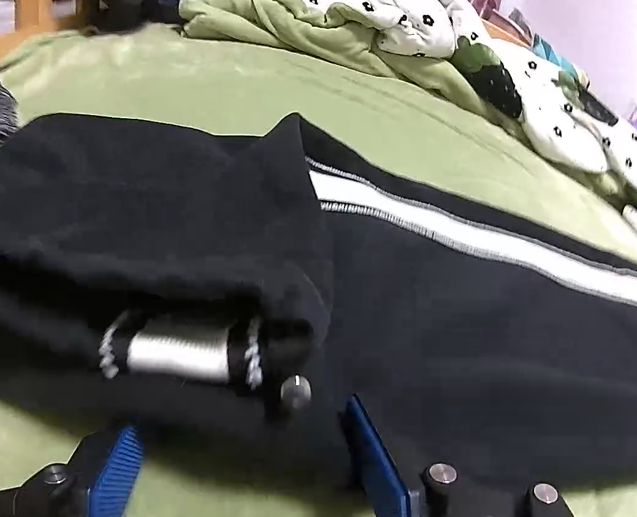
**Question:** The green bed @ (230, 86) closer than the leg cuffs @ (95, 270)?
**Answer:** No

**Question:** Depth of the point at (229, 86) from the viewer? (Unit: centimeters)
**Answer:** 41.8 cm

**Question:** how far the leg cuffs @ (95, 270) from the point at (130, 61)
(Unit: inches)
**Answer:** 19.4 in

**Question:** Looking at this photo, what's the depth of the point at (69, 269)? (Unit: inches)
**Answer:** 3.6 in

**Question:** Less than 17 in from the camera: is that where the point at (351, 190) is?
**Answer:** Yes

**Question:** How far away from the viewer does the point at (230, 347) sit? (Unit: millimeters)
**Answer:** 98 mm

